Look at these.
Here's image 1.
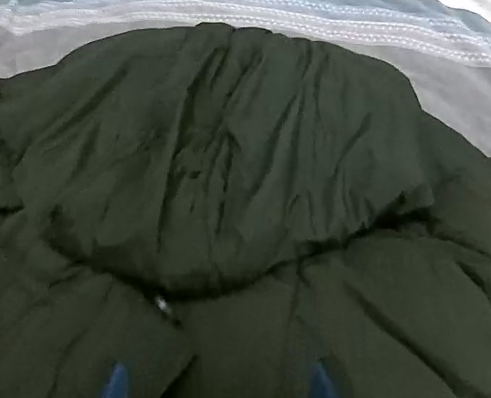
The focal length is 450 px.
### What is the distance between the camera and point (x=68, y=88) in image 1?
325 millimetres

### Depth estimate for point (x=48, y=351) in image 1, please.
217 millimetres

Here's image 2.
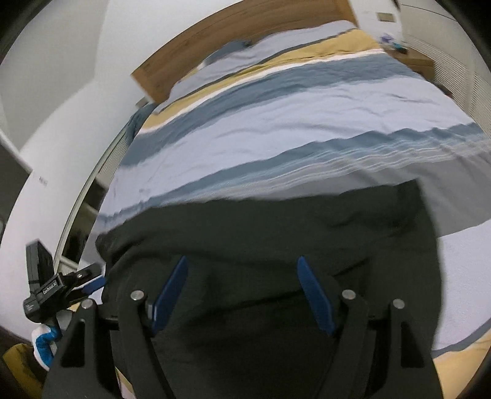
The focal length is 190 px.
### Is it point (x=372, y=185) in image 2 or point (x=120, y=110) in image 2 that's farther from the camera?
Point (x=120, y=110) in image 2

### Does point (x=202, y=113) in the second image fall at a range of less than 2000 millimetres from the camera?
Yes

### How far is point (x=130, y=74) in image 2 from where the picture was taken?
1195 millimetres

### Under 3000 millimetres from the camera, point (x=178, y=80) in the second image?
Yes

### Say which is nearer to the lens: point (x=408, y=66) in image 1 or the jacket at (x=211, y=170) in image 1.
The jacket at (x=211, y=170) in image 1

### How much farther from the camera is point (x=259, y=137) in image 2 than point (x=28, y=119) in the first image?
184 millimetres

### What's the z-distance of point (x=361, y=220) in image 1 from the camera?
263 millimetres

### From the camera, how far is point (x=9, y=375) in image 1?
210 millimetres

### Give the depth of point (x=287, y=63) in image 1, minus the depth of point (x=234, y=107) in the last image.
-367 millimetres

